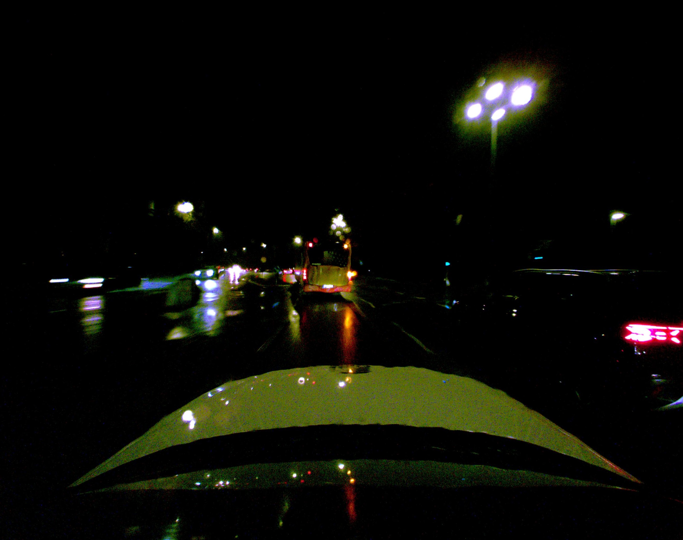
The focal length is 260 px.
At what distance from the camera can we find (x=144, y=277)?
17.0 metres

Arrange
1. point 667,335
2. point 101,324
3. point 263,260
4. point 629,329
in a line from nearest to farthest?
point 667,335
point 629,329
point 101,324
point 263,260

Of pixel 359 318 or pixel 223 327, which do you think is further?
pixel 359 318

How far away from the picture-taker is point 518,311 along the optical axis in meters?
3.69

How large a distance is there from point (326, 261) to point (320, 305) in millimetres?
2234

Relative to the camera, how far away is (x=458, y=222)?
21174 millimetres

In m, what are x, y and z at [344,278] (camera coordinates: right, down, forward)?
(-0.07, 0.49, 13.22)

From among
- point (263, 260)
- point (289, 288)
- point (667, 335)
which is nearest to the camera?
point (667, 335)

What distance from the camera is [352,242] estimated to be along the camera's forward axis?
13.4 meters

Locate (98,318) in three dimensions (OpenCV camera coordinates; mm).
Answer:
(-6963, 1393, 7174)

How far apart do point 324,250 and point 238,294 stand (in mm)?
5600

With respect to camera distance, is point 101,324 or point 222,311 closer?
point 101,324

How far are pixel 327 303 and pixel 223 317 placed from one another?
19.1 ft

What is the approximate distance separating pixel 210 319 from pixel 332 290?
6562mm

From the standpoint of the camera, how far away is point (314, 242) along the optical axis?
1292cm

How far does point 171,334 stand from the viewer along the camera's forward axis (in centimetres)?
586

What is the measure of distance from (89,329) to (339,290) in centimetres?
918

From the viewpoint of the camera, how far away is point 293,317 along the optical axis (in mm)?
8071

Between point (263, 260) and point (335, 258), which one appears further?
point (263, 260)

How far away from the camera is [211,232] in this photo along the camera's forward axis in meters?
39.1

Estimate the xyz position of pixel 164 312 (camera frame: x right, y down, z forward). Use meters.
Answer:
(-5.95, 1.42, 8.34)

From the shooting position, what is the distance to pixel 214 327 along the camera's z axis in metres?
6.49

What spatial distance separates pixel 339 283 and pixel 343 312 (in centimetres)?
150
